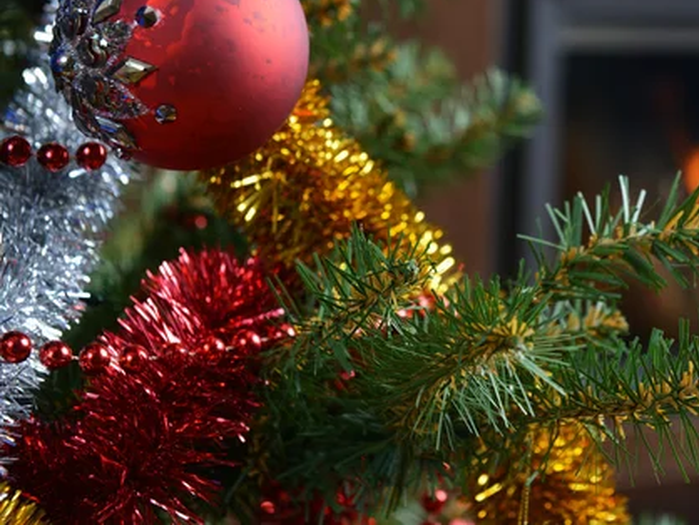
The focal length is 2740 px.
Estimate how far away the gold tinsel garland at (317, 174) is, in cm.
91.0
